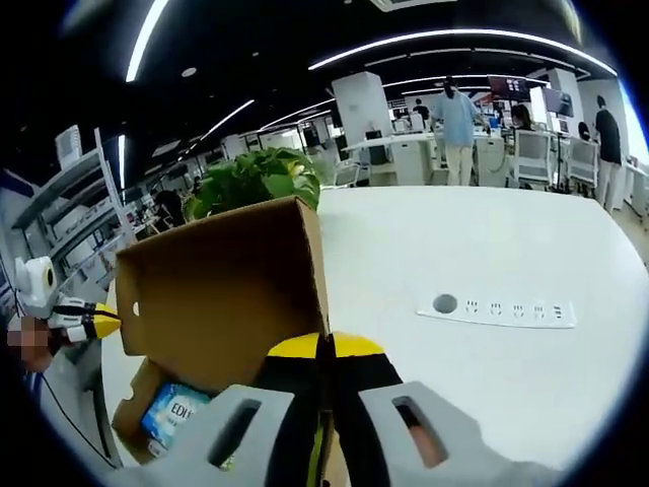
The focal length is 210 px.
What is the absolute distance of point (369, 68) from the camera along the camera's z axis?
3884 mm

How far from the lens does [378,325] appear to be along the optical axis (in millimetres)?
297

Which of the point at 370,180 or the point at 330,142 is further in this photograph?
the point at 330,142

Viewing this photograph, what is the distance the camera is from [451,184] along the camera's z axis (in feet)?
7.127

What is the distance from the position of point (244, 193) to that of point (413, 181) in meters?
2.789

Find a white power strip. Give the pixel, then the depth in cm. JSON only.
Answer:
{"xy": [497, 307], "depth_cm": 23.7}

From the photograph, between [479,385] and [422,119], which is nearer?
[479,385]

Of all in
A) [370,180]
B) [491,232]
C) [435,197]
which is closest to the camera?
[491,232]

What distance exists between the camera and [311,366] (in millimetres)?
75

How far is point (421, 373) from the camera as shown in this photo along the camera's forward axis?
0.207 m

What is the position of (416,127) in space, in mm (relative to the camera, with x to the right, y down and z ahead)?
(2081, -2582, 4091)

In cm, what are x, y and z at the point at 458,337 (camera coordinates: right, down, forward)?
(18.3, 13.3, 22.9)

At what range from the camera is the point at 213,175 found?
15.63 inches

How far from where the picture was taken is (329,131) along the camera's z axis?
5193mm

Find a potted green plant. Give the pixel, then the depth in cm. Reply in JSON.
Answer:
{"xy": [259, 178], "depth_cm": 43.5}

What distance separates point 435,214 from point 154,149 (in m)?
6.397

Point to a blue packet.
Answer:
(177, 414)

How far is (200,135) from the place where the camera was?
476.3 cm

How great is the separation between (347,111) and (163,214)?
507.7 cm

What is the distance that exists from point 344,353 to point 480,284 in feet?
1.072

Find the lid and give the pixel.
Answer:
[223,294]
